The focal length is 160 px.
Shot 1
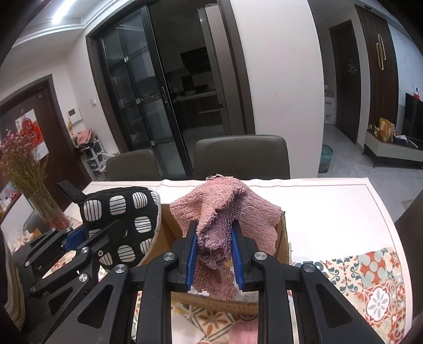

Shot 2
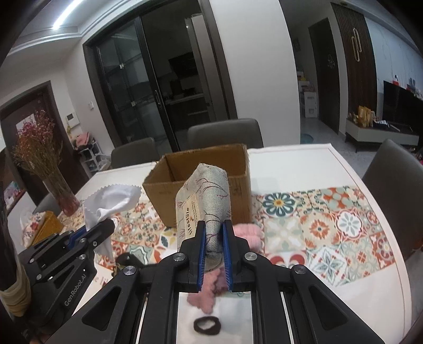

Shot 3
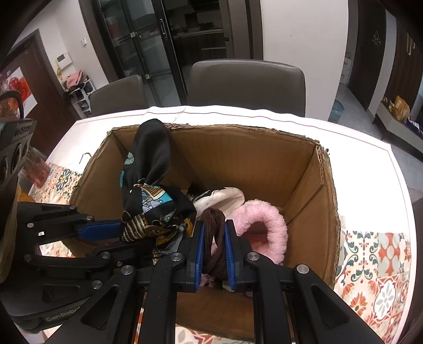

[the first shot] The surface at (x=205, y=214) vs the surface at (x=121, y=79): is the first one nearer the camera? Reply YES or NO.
YES

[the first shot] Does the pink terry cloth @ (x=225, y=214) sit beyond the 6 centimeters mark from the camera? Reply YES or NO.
YES

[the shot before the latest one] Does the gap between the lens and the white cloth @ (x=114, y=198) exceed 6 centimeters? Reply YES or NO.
YES

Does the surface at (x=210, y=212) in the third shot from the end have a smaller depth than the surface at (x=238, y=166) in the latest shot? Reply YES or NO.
YES

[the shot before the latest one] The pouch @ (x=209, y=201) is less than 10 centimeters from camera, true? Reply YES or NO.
NO

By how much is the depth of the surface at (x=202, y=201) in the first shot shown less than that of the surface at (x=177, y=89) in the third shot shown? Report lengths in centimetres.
123.5

